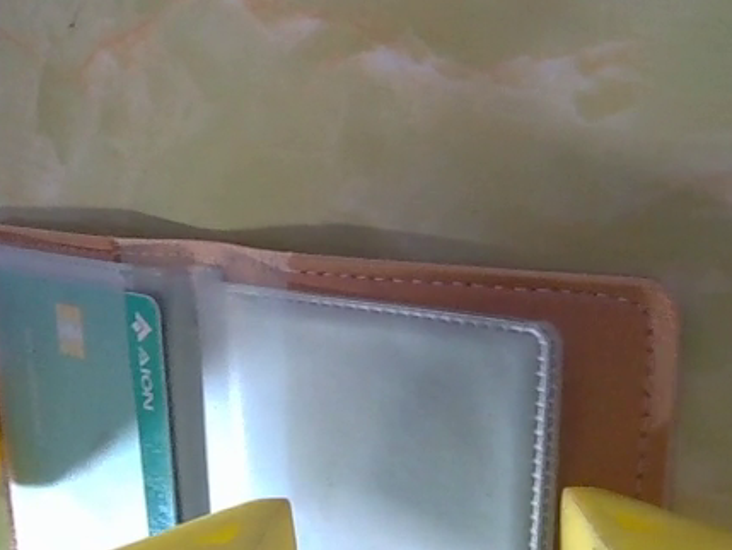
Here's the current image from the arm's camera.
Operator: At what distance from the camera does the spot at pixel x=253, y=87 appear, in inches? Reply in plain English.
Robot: Along the camera's viewing axis, the spot at pixel x=253, y=87 is 4.5 in out.
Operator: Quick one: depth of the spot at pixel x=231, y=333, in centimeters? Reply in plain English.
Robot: The depth of the spot at pixel x=231, y=333 is 12.2 cm.
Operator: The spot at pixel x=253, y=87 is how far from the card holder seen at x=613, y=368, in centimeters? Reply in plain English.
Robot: Taking depth into account, the card holder seen at x=613, y=368 and the spot at pixel x=253, y=87 are 7.4 cm apart.
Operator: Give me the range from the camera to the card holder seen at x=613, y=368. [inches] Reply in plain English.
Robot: The card holder seen at x=613, y=368 sits 3.5 in from the camera.
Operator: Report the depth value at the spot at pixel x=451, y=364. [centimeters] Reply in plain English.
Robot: The distance between the lens and the spot at pixel x=451, y=364 is 9.8 cm.
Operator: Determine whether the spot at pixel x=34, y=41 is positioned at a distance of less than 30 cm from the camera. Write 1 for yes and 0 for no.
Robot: 1
